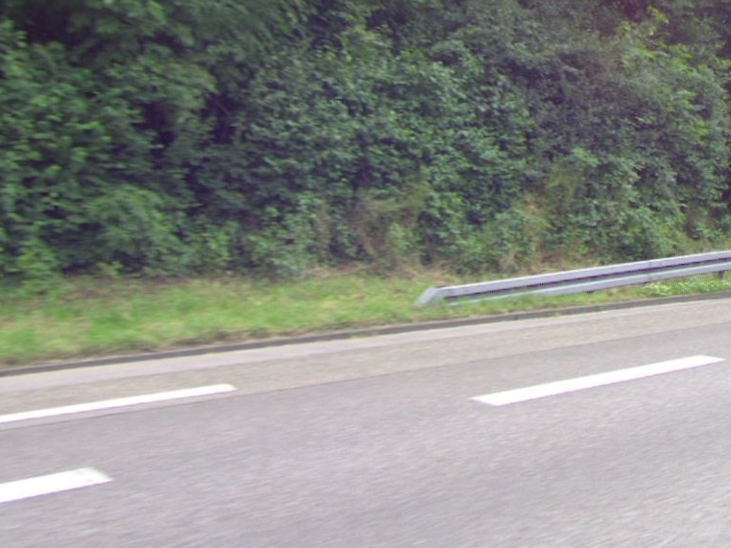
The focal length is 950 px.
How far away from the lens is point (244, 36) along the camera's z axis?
12.2 metres

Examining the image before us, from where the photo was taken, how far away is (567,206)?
54.2ft

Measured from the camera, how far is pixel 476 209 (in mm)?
15222

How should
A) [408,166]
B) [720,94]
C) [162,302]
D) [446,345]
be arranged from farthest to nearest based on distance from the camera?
[720,94] → [408,166] → [162,302] → [446,345]

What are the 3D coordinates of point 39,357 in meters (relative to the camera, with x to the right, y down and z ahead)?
(-2.70, 0.66, 8.15)

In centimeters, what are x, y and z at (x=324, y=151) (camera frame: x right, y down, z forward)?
(-56, -161, 1289)

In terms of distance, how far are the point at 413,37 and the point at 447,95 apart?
7.42 feet

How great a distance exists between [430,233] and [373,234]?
42.3 inches

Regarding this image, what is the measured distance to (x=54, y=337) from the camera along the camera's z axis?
8.67 metres

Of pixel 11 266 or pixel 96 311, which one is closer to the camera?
pixel 96 311

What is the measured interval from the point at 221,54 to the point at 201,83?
2.36 feet

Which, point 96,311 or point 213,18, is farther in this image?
point 213,18

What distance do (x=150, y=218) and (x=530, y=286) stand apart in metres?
4.80

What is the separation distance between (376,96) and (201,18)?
3.56 metres

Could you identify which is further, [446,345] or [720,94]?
[720,94]

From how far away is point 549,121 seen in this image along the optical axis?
669 inches

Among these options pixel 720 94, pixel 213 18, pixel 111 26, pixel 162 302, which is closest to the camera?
pixel 162 302

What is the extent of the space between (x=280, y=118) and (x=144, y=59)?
2.17m

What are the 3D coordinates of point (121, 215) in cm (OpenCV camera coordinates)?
(-282, -67, 1119)

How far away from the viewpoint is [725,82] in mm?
22717

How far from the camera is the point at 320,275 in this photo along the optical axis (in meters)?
12.7

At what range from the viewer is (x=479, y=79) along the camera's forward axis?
16135 millimetres

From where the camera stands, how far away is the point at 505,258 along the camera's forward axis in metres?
14.9
